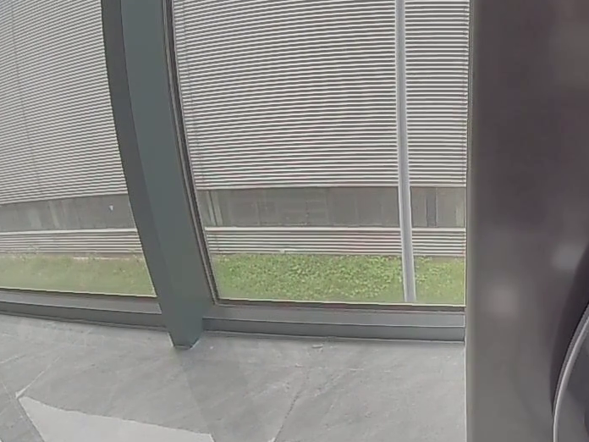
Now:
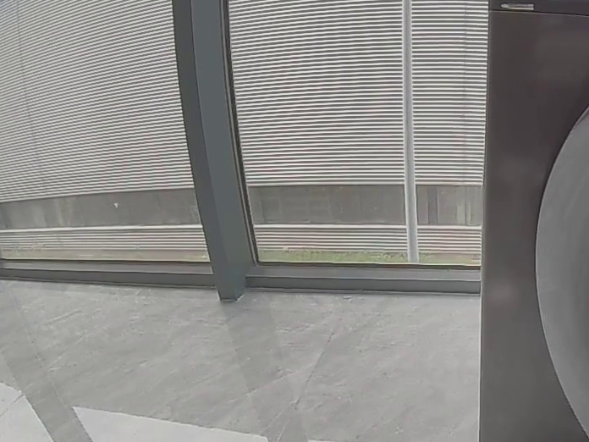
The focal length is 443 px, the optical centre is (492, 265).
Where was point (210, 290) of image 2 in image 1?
[163, 334]
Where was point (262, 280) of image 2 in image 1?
[222, 322]
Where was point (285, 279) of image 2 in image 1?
[248, 322]
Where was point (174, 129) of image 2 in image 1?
[117, 147]
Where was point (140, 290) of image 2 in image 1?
[91, 328]
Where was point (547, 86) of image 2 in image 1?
out of view
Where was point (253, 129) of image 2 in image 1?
[203, 147]
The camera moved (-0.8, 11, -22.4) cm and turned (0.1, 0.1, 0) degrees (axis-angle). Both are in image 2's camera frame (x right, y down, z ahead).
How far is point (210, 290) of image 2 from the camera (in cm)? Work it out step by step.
Match in image 1: (163, 334)
Lens distortion: too large to triangulate
Estimated depth ~ 129.4 cm
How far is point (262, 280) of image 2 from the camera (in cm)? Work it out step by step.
Match in image 1: (222, 322)
Lens distortion: too large to triangulate
Estimated depth ~ 130.7 cm
